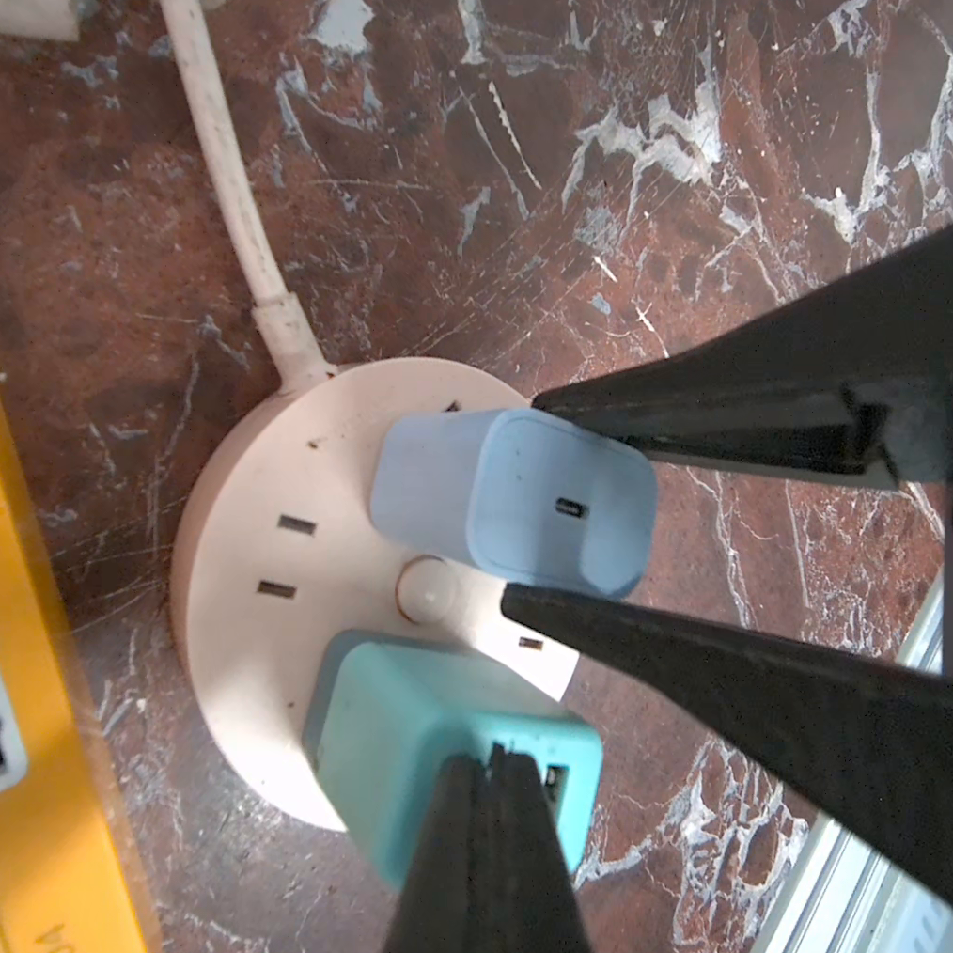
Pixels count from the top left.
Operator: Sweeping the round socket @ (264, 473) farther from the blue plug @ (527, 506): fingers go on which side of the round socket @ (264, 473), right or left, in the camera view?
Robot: right
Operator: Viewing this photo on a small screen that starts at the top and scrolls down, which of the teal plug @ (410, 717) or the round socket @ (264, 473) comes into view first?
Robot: the round socket
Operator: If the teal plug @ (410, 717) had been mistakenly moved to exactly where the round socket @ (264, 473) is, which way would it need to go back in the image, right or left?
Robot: right
